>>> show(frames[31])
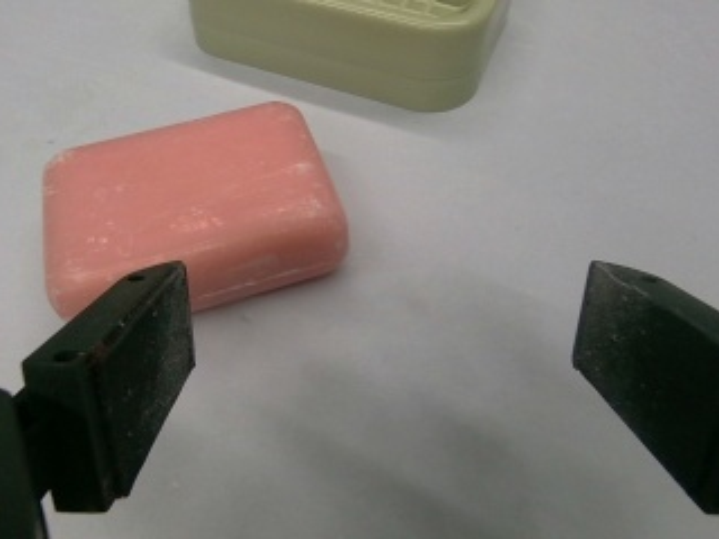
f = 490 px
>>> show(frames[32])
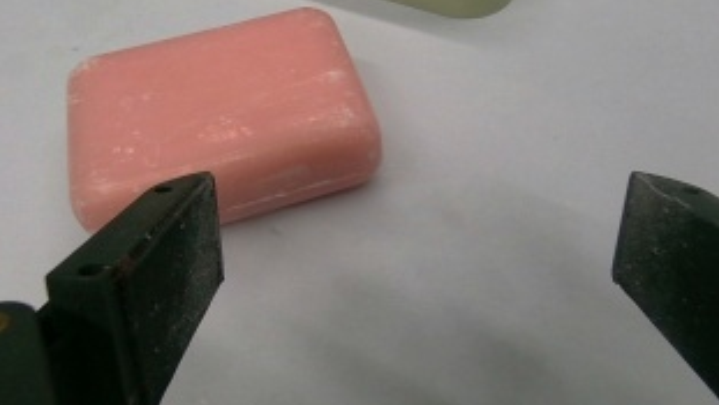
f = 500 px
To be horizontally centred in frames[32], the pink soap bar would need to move right.
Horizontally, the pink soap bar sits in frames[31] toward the left.
